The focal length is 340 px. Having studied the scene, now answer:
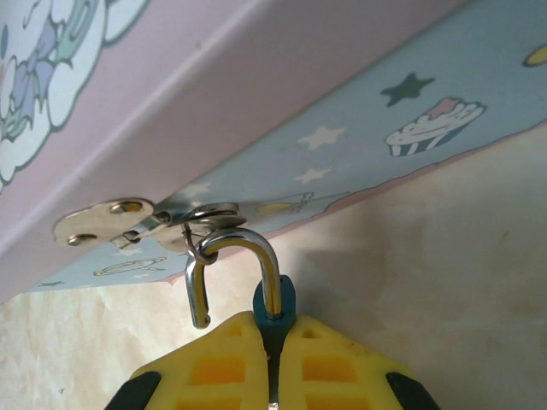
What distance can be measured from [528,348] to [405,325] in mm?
25

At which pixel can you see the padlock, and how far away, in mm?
(275, 308), 85 mm

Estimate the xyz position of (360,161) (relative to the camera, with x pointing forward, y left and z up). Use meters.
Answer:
(0.066, -0.017, 0.009)

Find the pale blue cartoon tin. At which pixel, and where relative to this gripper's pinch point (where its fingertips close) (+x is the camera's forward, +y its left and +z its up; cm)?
[172,85], offset (-5.7, 1.2, 4.9)

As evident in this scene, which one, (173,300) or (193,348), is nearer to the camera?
(193,348)

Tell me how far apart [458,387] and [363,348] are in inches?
1.04

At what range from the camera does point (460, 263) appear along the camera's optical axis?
0.08 meters

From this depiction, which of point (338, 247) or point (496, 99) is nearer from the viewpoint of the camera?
point (496, 99)

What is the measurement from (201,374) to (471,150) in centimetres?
7.8

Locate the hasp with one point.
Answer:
(129,218)

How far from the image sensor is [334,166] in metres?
0.07

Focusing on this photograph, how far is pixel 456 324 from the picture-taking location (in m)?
0.08

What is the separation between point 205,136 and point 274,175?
0.064ft

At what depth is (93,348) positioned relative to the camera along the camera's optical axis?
188mm

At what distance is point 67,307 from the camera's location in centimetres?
21.5

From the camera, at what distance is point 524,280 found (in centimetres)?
7.2

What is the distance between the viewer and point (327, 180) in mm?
71

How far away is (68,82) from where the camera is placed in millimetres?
49

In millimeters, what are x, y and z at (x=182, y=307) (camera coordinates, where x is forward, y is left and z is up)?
(143, 39, -42)

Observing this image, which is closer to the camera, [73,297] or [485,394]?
[485,394]
